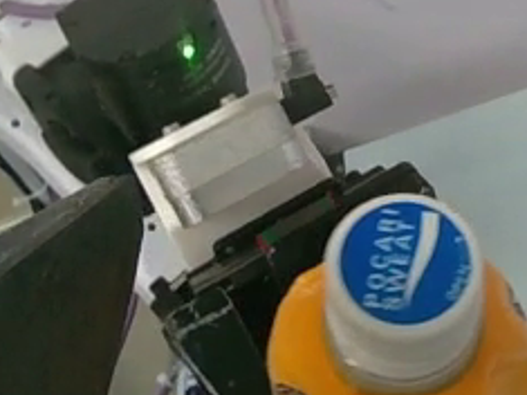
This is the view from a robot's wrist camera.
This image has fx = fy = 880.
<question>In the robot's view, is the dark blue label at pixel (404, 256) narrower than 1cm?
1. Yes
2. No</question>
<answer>2.</answer>
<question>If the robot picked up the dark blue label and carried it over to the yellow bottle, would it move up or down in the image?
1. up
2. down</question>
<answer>2.</answer>
